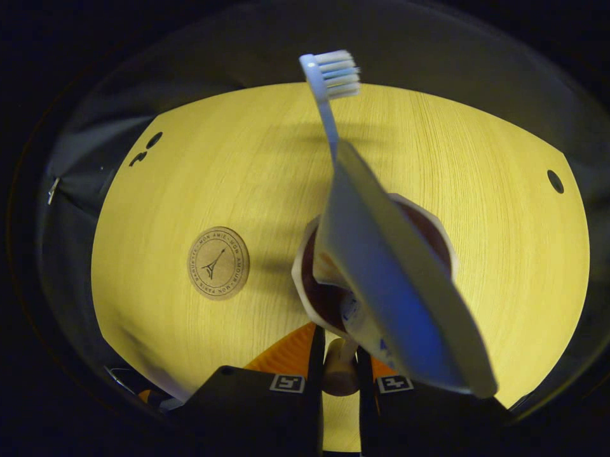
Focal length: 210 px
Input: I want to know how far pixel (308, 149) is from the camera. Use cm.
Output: 23.5
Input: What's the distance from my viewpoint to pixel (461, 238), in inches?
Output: 6.8
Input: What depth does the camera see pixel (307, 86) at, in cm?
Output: 27.6
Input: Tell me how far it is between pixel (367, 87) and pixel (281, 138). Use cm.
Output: 18.6
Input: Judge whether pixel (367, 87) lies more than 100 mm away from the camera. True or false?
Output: True
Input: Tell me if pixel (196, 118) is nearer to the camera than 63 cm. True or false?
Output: True
